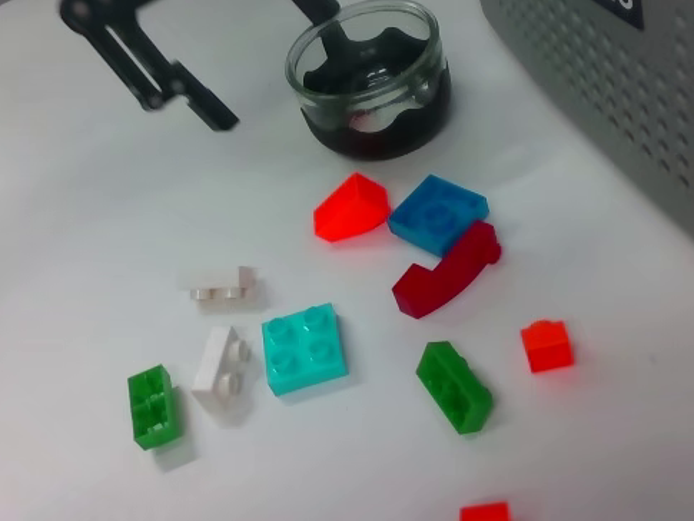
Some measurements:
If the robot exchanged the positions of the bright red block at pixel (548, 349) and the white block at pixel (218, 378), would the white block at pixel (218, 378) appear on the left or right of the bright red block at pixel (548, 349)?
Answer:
right
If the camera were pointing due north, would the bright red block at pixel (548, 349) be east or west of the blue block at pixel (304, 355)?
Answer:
east
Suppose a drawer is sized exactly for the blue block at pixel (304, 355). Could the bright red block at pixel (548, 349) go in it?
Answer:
yes
